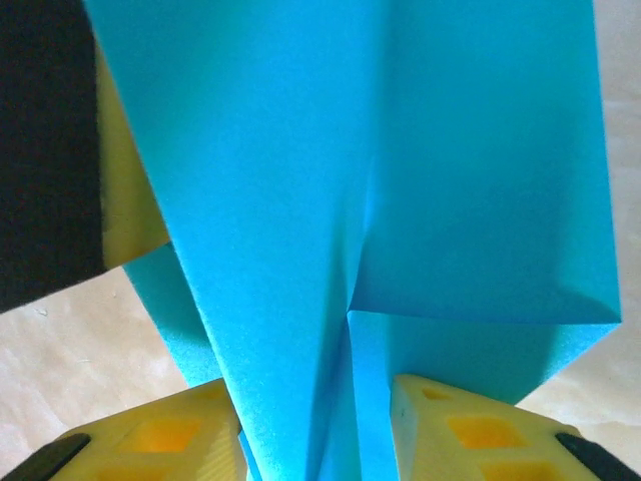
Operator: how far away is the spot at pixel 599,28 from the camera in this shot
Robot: 9.8 cm
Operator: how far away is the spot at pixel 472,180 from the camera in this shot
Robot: 8.9 cm
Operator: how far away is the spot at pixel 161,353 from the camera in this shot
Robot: 16.4 cm
